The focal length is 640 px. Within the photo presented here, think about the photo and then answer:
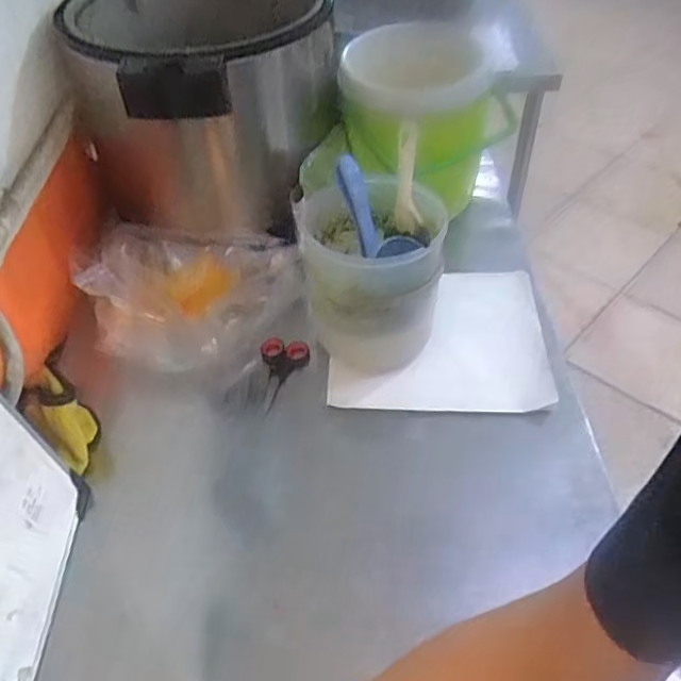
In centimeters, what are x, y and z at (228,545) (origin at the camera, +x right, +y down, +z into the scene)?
(-12.6, 23.0, 71.9)

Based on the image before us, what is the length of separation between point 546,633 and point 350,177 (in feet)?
1.849

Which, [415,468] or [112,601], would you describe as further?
[415,468]

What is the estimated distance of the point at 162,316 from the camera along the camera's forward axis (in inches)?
32.90

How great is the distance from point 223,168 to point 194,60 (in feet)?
0.570

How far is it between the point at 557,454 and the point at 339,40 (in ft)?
2.091

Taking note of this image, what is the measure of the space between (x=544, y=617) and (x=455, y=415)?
0.422 meters

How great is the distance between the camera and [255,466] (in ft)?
2.518

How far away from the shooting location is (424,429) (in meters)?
0.760

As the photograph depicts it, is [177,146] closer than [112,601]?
No

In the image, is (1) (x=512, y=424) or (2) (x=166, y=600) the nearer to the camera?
(2) (x=166, y=600)

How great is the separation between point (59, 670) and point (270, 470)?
0.949 feet

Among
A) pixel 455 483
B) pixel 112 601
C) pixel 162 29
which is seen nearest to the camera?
pixel 112 601

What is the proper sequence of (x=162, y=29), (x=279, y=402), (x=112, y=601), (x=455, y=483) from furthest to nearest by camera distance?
1. (x=162, y=29)
2. (x=279, y=402)
3. (x=455, y=483)
4. (x=112, y=601)

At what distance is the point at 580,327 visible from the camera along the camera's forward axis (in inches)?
89.57

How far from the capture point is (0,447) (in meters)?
0.592

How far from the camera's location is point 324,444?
0.767m

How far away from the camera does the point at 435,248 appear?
697 millimetres

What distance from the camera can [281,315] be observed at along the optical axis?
2.786 ft

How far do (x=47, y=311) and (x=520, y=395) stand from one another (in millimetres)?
665

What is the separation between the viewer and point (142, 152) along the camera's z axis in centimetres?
85.9

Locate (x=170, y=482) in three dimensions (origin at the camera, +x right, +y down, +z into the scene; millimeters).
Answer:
(-202, 169, 763)

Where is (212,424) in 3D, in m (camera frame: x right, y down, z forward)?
(-0.162, 0.105, 0.808)
